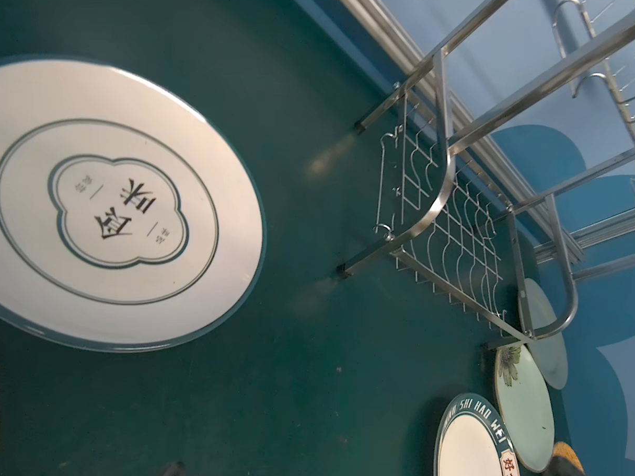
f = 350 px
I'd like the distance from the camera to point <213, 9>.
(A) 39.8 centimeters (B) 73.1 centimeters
(A) 39.8 centimeters
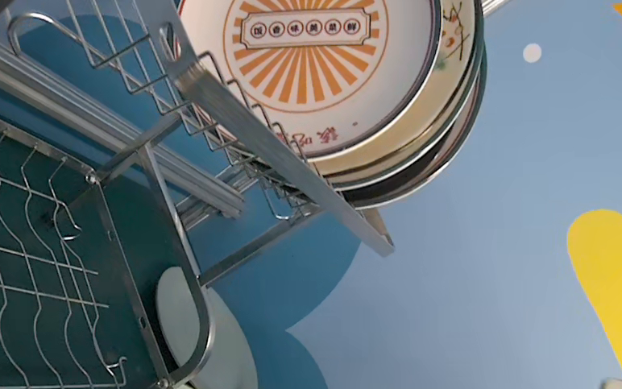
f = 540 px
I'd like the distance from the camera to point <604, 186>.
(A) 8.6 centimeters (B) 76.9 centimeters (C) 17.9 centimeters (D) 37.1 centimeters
(B) 76.9 centimeters
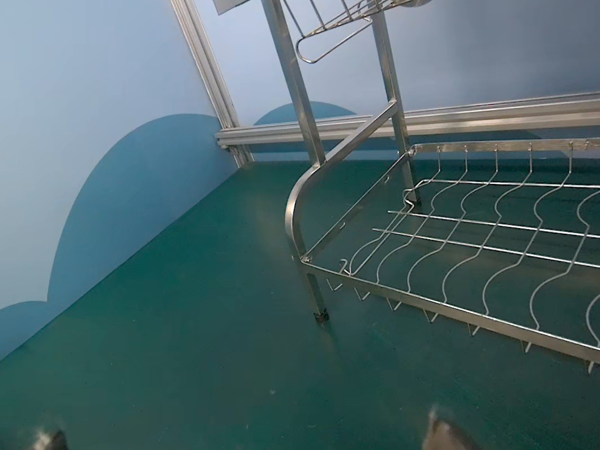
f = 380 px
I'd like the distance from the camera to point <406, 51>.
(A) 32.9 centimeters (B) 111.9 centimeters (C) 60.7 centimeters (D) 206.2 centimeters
(C) 60.7 centimeters
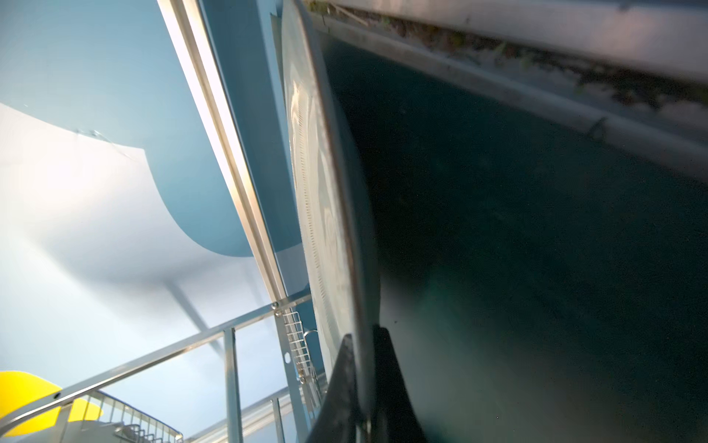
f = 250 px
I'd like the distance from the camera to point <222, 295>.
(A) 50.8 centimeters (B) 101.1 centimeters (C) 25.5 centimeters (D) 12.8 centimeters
(A) 50.8 centimeters
